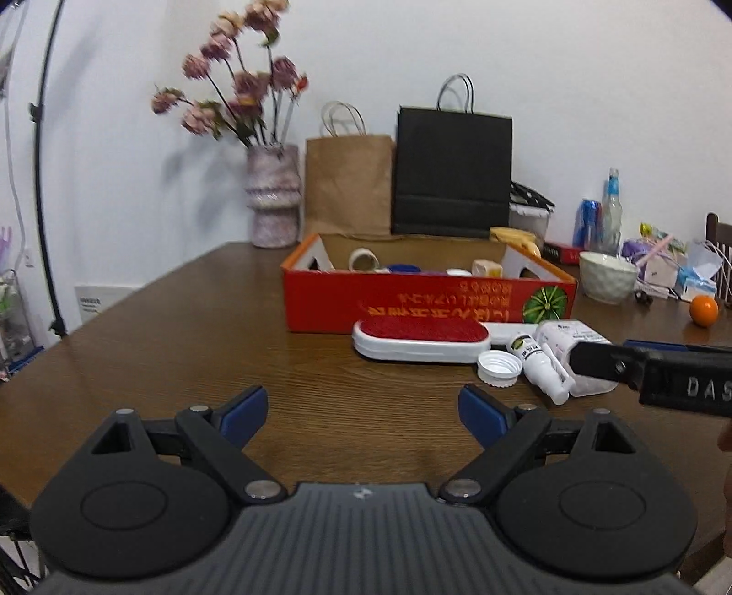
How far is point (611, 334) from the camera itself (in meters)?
0.366

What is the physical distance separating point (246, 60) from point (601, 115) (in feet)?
3.177

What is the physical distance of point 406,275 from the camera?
33.4cm

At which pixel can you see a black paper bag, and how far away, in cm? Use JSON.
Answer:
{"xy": [452, 174], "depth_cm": 67.2}

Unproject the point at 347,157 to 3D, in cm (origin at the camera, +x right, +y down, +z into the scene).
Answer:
(-4.0, -33.7, 72.9)

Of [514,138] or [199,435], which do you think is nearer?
[199,435]

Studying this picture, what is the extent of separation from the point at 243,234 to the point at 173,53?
0.624 metres

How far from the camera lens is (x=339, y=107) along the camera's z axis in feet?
2.404

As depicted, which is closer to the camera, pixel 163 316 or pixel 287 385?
pixel 287 385

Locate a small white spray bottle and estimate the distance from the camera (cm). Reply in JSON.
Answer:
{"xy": [542, 365], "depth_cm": 26.1}

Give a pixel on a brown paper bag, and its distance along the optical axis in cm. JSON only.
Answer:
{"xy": [349, 182], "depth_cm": 74.1}

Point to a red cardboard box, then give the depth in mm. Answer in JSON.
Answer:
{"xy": [411, 302], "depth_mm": 345}

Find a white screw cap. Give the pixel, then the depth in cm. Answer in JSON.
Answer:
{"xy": [499, 368], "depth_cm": 27.5}

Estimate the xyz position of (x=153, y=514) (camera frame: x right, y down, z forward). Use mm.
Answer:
(-38, 38, 44)

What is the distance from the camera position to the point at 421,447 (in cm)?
21.0

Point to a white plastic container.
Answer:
[577, 336]

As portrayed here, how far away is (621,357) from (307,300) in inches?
11.24

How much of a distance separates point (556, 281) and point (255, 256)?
57.5cm

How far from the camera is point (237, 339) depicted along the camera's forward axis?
1.143 feet

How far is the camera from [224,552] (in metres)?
0.040

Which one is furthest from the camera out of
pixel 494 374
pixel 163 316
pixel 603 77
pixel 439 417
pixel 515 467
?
pixel 603 77

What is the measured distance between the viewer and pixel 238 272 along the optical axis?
1.920 feet

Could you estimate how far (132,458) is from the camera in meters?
0.059
